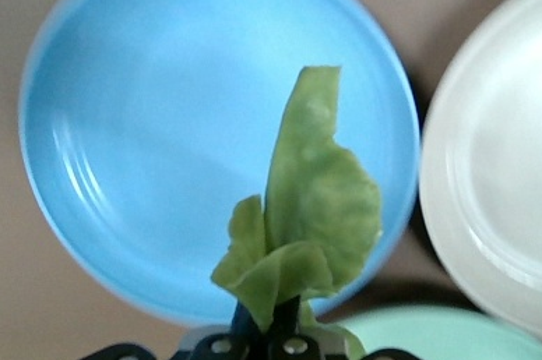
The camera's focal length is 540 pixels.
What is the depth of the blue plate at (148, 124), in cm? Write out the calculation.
Real span ~ 19.1 cm
Edge pixels: (22, 150), (415, 110)
Apparent span = sqrt((415 - 22)**2 + (150 - 110)**2) = 395 px
Distance = focal length * real span / apparent span = 540 * 19.1 / 395 = 26.1 cm
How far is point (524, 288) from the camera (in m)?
0.28
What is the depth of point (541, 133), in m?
0.26
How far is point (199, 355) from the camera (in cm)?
11.7
